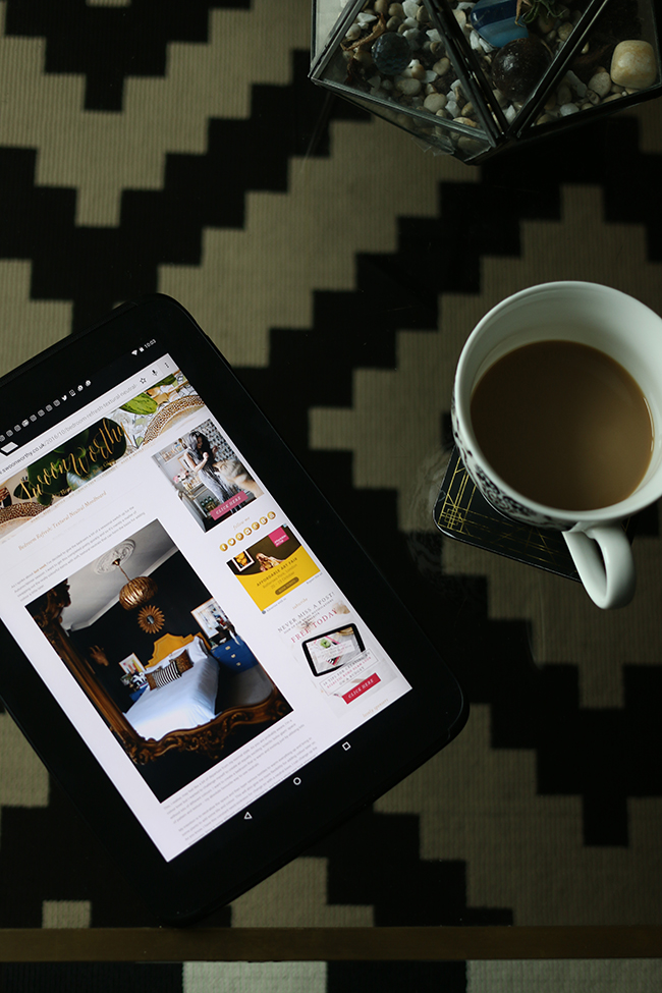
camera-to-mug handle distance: 275 millimeters
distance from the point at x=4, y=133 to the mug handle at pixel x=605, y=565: 306 millimeters
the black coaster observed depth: 339 millimeters
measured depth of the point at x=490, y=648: 333 millimeters
